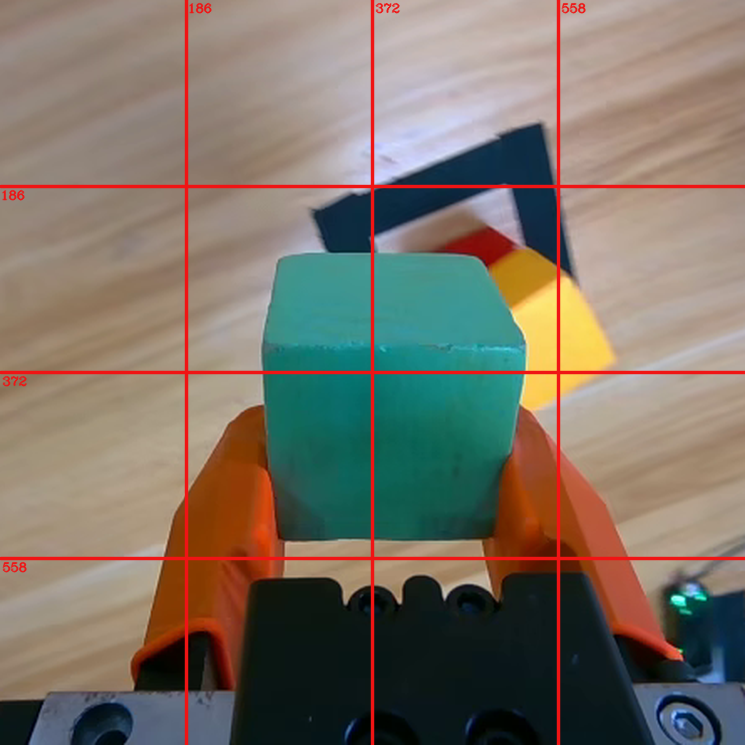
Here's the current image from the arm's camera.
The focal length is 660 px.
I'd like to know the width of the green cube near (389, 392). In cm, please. 4.0
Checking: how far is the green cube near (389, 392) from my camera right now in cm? 10.2
